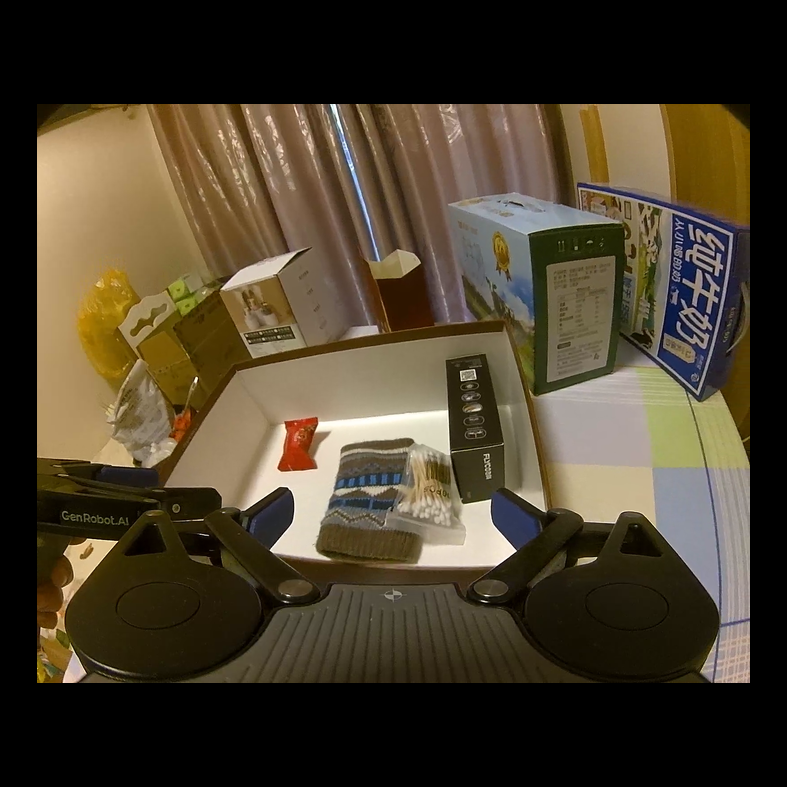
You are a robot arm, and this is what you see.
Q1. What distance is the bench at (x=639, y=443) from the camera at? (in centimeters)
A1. Around 29.1 centimetres.

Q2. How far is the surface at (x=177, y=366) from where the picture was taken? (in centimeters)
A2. It's 100.3 centimetres away.

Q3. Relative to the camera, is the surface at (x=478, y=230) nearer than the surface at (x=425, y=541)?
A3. nope

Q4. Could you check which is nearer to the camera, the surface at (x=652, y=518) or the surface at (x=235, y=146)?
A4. The surface at (x=652, y=518) is nearer the lens.

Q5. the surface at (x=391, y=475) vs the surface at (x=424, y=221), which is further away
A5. The surface at (x=424, y=221) is further away.

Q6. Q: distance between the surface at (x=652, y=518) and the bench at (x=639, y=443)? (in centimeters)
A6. 9.4 centimetres

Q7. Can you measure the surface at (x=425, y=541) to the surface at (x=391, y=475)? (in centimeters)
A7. Best guess: 7.5 centimetres.

